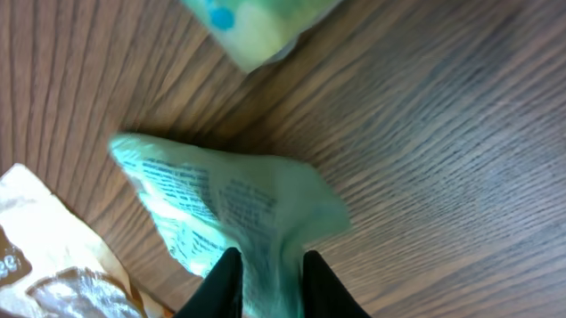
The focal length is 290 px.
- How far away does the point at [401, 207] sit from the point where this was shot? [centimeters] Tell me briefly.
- The point at [401, 207] appears at a camera distance of 13.6 cm.
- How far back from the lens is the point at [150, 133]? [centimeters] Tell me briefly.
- The camera sees the point at [150, 133] at a depth of 14.3 cm.
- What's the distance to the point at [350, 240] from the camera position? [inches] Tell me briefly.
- The range from the camera to the point at [350, 240] is 6.1 in.
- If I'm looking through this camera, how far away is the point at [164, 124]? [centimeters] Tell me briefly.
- The distance from the camera to the point at [164, 124] is 13.9 cm.
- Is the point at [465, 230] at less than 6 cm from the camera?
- no
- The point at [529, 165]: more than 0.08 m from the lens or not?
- yes
